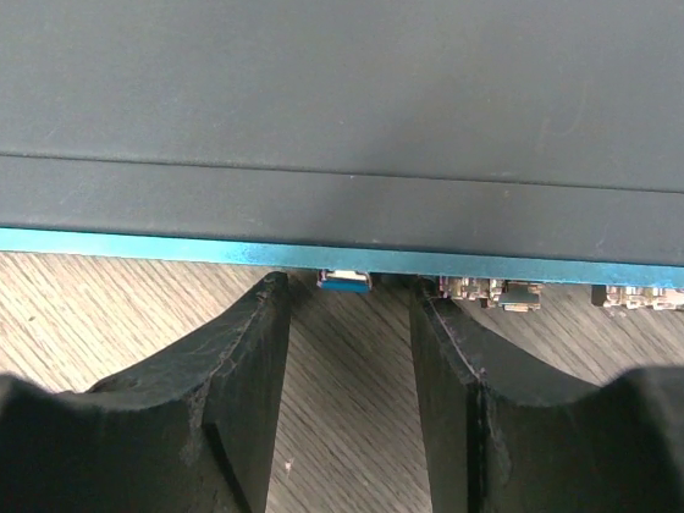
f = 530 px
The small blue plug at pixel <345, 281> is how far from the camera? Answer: about 12.2 cm
